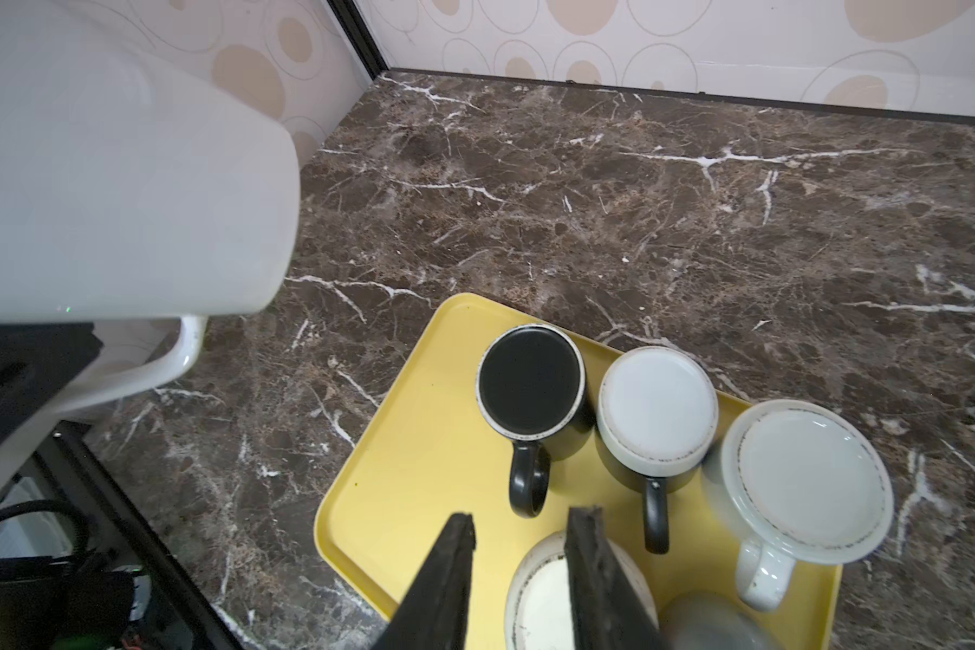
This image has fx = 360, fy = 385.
Q1. Should I tell a person facing the camera to turn to their right from the bottom-up black mug at pixel [532, 385] to find the pale mug at pixel [805, 479]?
[1] yes [2] no
A1. 2

Q2. Which direction, right or left, would the bottom-up black mug at pixel [532, 385] need to go to end up on the other side of the pale mug at pixel [805, 479] as seen by the camera?
[1] right [2] left
A2. 1

Q3. Moving your eyes downward from the top of the picture, which do you hit first: the bottom-up black mug at pixel [532, 385] or the cream mug at pixel [540, 597]?
[1] the cream mug [2] the bottom-up black mug
A3. 2

